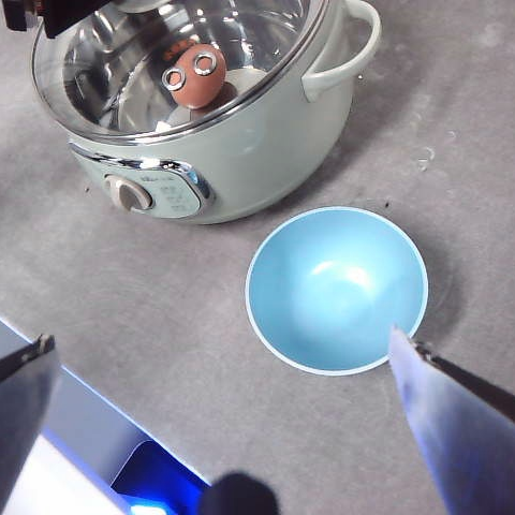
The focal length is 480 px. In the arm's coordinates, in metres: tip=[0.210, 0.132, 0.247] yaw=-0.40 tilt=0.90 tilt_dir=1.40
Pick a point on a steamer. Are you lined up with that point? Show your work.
Steamer: pixel (232, 150)
Where the gripper would land if lowered straight down: (319, 454)
Offset right in the picture: about -0.032 m
Offset up in the picture: about 0.182 m
Picture right, in the arm's axes = (cos(yaw), sin(yaw)) = (cos(-0.40), sin(-0.40)) = (0.921, -0.389)
Picture up, in the arm's axes = (-sin(yaw), cos(yaw)) = (0.389, 0.921)
Move = offset right * picture right + offset up * picture up = -0.032 * (0.921, -0.389) + 0.182 * (0.389, 0.921) = (0.041, 0.180) m
Target = tip + move = (0.210, 0.132) + (0.041, 0.180) = (0.251, 0.312) m
Distance to move = sqrt(0.041^2 + 0.180^2) = 0.185 m
Lined up (within 0.02 m)? 0.185 >= 0.02, so no
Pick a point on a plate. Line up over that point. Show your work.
Plate: pixel (337, 290)
Where the gripper would land if lowered straight down: (319, 454)
Offset right in the picture: about 0.026 m
Offset up in the picture: about 0.115 m
Picture right, in the arm's axes = (cos(yaw), sin(yaw)) = (cos(-0.40), sin(-0.40)) = (0.921, -0.389)
Picture up, in the arm's axes = (-sin(yaw), cos(yaw)) = (0.389, 0.921)
Move = offset right * picture right + offset up * picture up = 0.026 * (0.921, -0.389) + 0.115 * (0.389, 0.921) = (0.069, 0.096) m
Target = tip + move = (0.210, 0.132) + (0.069, 0.096) = (0.279, 0.228) m
Distance to move = sqrt(0.069^2 + 0.096^2) = 0.118 m
Already lined up (within 0.02 m)? 0.118 >= 0.02, so no
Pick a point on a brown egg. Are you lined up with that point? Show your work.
Brown egg: pixel (200, 77)
Where the gripper would land if lowered straight down: (319, 454)
Offset right in the picture: about -0.064 m
Offset up in the picture: about 0.280 m
Picture right, in the arm's axes = (cos(yaw), sin(yaw)) = (cos(-0.40), sin(-0.40)) = (0.921, -0.389)
Picture up, in the arm's axes = (-sin(yaw), cos(yaw)) = (0.389, 0.921)
Move = offset right * picture right + offset up * picture up = -0.064 * (0.921, -0.389) + 0.280 * (0.389, 0.921) = (0.050, 0.283) m
Target = tip + move = (0.210, 0.132) + (0.050, 0.283) = (0.260, 0.415) m
Distance to move = sqrt(0.050^2 + 0.283^2) = 0.287 m
Lined up (within 0.02 m)? 0.287 >= 0.02, so no
